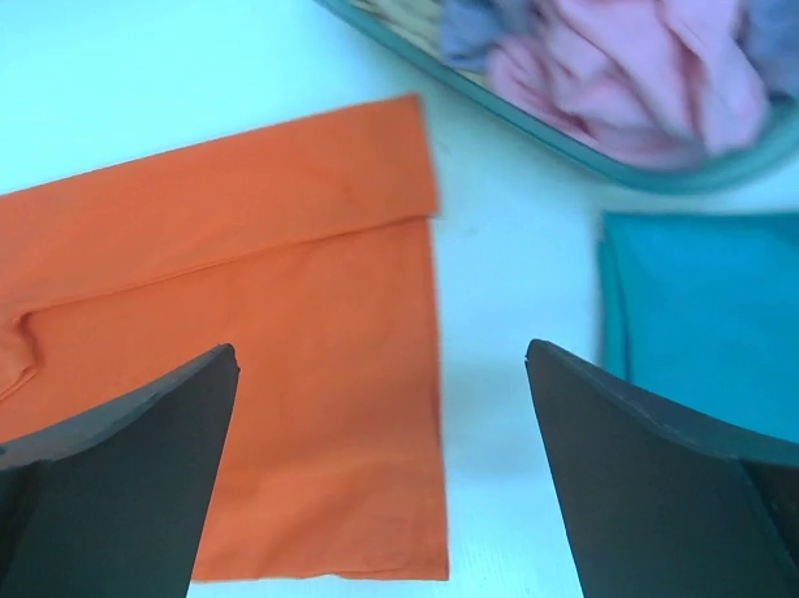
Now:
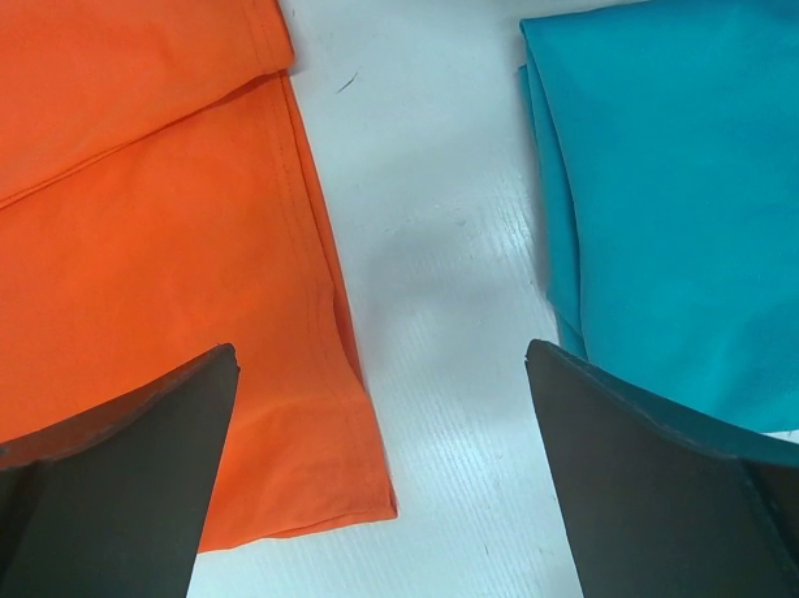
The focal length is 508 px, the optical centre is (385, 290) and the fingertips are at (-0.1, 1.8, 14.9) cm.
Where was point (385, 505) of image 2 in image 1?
[439, 567]
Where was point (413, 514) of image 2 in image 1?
[461, 580]
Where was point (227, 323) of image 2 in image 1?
[344, 385]
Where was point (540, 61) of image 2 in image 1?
[616, 242]
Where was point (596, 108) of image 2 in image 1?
[653, 281]
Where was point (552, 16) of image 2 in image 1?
[628, 214]
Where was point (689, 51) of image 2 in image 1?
[726, 255]
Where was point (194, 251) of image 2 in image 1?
[331, 327]
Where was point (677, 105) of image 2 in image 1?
[714, 292]
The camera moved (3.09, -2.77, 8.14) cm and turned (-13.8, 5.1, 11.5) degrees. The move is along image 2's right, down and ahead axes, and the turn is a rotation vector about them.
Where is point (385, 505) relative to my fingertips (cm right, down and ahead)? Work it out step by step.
Same point in image 1: (439, 567)
Lens distortion: small
Without the rotation = (439, 567) rotated by (13.8, -5.1, -11.5) degrees = (428, 413)
Parallax in y = 413 - 505 = -92 px
Pixels from centre = 413 - 290 = 123 px
Depth = (focal length * move down - pixels from centre * move ahead) / parallax = (508 * (-2.77) - 123 * 8.14) / (-92) = (-1407.16 - 1001.22) / (-92) = -2408.38 / (-92) = 26.2 cm
Right of the camera = (x - centre x) * depth / focal length = (385 - 385) * 26.2 / 508 = 0.0 cm
Down from the camera = (y - centre y) * depth / focal length = (505 - 290) * 26.2 / 508 = 11.1 cm
Offset = (right, down, depth) - fingertips = (0.0, 11.1, 26.2) - (-0.1, 1.8, 14.9) = (0.1, 9.3, 11.3) cm
Between the fingers? no
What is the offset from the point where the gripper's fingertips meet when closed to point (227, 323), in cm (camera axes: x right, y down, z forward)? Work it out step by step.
Same point in image 1: (344, 385)
Lens distortion: small
Without the rotation = (344, 385) rotated by (13.8, -5.1, -11.5) degrees = (307, 273)
Parallax in x = 307 - 227 = 80 px
Pixels from centre = 307 - 385 = -78 px
Depth = (focal length * move right - pixels from centre * move ahead) / parallax = (508 * 3.09 - (-78) * 8.14) / 80 = (1569.72 - (-634.92)) / 80 = 2204.64 / 80 = 27.6 cm
Right of the camera = (x - centre x) * depth / focal length = (227 - 385) * 27.6 / 508 = -8.6 cm
Down from the camera = (y - centre y) * depth / focal length = (323 - 290) * 27.6 / 508 = 1.8 cm
Offset = (right, down, depth) - fingertips = (-8.6, 1.8, 27.6) - (-0.1, 1.8, 14.9) = (-8.5, 0.0, 12.7) cm
Between the fingers? no
